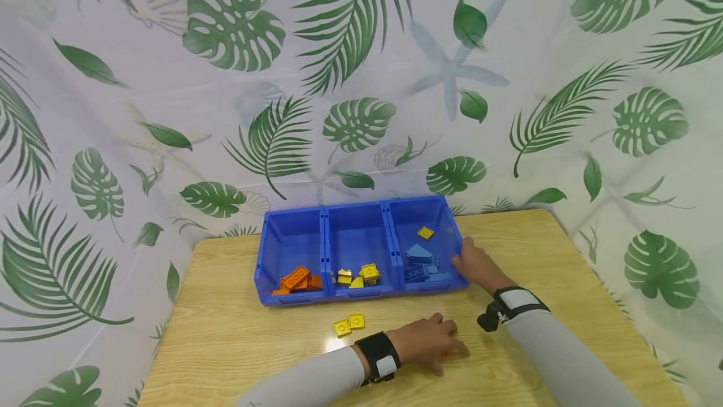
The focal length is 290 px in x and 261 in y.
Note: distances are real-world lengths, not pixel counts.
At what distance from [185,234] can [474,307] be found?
2.519ft

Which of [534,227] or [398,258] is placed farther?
[534,227]

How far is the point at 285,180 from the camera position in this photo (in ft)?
2.249

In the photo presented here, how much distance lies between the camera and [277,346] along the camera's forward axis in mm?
616

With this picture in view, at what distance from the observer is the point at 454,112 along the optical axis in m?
0.570

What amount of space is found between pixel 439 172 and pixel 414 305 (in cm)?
34.7

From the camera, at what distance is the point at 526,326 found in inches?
17.30

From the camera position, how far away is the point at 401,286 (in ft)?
2.065

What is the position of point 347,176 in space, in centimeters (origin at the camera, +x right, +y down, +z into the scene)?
(-1.0, -6.8, 68.9)

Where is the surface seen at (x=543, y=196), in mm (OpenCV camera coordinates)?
(532, -19, 809)

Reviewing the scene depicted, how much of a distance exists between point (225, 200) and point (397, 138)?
1.450 ft

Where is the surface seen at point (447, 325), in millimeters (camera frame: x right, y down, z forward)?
(185, 263, 567)

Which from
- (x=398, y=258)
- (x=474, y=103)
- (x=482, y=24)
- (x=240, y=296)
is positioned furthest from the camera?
(x=240, y=296)

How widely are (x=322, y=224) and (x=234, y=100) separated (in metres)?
0.351

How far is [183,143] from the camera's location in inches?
22.53

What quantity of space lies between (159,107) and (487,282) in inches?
26.77

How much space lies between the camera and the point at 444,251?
72.9 centimetres

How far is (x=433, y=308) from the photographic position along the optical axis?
658 millimetres

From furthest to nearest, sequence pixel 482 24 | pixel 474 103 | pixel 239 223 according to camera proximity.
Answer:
pixel 239 223
pixel 474 103
pixel 482 24

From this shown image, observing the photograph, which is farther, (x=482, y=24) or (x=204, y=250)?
(x=204, y=250)

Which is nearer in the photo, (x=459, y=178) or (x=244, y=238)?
(x=459, y=178)

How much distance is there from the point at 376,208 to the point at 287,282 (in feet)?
1.024

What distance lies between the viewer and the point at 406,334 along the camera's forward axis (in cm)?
50.7
